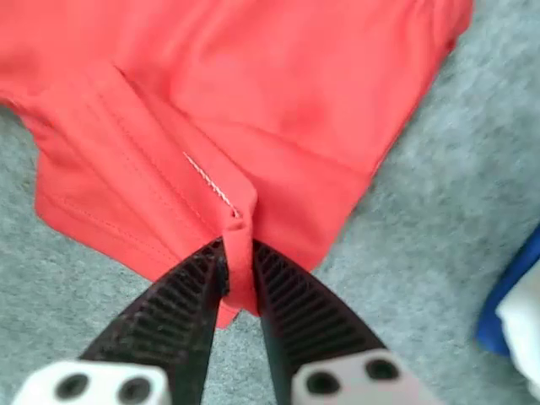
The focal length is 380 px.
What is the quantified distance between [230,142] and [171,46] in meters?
0.046

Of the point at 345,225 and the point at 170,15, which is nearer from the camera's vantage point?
the point at 170,15

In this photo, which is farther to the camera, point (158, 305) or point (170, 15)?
point (170, 15)

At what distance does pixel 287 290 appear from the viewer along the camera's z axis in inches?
4.16

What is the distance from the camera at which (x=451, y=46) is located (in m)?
0.162

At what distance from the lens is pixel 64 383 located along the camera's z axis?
0.073 metres

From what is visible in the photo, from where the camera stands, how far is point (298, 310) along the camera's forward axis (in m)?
0.098

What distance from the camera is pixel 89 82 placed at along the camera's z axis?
0.154 meters

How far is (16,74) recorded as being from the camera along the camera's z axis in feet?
0.529

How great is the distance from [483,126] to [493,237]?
55 mm

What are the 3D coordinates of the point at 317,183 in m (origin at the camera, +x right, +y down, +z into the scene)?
(0.023, -0.006, 0.167)

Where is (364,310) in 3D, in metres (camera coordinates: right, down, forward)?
(0.052, 0.059, 0.201)

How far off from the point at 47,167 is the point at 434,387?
0.229 m

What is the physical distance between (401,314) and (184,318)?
0.472 feet

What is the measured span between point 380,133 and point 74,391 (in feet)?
0.462

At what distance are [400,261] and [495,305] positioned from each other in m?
0.051

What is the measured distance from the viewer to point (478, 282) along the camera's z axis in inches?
7.74

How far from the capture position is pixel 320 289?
104 millimetres

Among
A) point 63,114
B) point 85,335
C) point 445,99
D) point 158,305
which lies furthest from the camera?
point 85,335

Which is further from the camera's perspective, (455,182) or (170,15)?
(455,182)

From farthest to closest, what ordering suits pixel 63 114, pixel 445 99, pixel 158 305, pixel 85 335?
pixel 85 335, pixel 445 99, pixel 63 114, pixel 158 305

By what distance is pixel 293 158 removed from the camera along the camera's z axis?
167 mm

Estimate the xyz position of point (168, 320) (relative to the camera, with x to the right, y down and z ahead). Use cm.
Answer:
(-2.4, 3.0, 9.3)
